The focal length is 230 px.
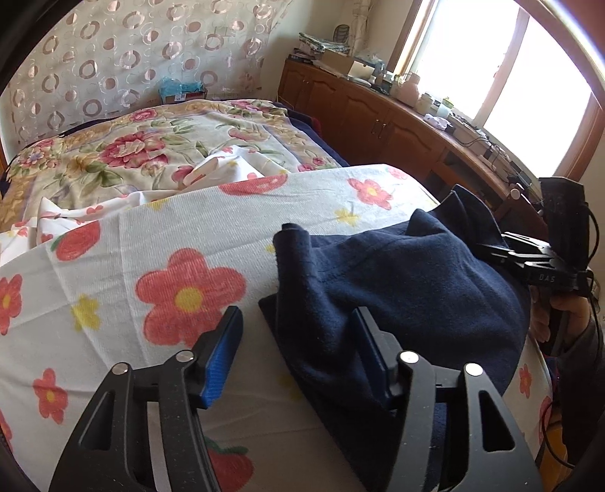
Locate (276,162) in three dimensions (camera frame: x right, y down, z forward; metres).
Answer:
(-0.062, -0.288, 0.696)

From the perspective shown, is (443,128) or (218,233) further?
(443,128)

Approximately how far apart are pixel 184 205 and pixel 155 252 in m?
0.052

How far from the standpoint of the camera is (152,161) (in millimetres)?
597

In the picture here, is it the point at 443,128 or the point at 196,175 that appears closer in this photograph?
the point at 196,175

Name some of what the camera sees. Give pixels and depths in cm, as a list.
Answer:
- white flower-printed towel [159,257]: 14.5 cm

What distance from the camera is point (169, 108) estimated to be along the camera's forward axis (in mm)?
838

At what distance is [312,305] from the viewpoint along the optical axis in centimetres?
11.2

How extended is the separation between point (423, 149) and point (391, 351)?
1.208m

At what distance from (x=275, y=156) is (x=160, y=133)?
477 millimetres

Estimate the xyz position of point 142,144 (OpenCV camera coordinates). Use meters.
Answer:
(-0.554, -0.394, 0.639)

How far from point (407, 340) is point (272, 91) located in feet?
6.980

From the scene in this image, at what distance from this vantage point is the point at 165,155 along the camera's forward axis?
627 millimetres

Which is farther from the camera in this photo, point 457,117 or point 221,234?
point 457,117

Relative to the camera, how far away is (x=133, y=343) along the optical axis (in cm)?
10.7

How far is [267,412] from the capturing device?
10.7cm

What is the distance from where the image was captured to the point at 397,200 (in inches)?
10.29

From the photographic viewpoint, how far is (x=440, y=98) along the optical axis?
102.3 centimetres
